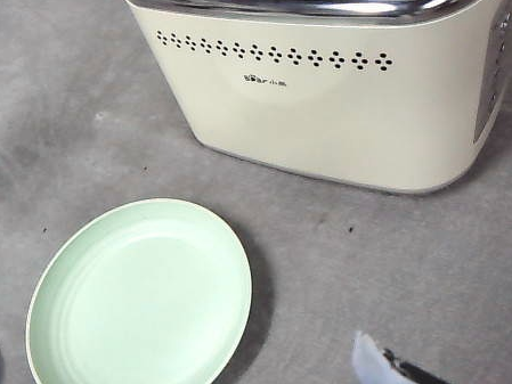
To approach the toaster from its side facing away from the gripper, should you come in from the right or left, in the camera's view?
right

Scanning this image left to right, as in English, would you reach the toaster before or after the centre?
after

